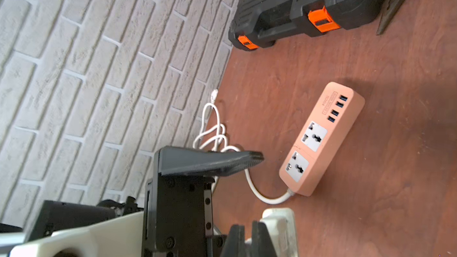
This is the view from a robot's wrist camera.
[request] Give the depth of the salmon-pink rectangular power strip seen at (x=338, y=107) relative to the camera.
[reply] around 29.8 centimetres
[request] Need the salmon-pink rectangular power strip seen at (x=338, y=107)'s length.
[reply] around 15.7 centimetres
